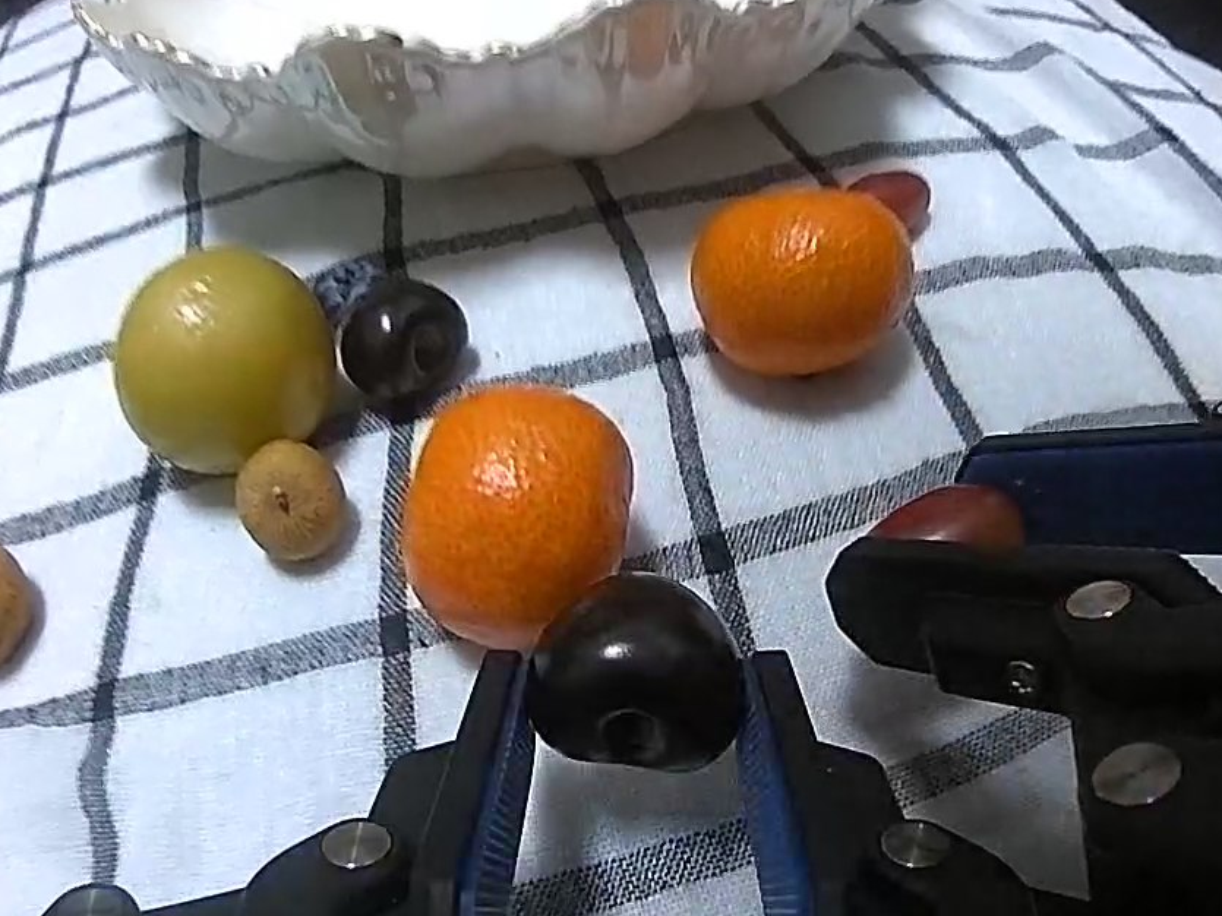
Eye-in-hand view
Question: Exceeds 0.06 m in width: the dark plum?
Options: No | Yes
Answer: No

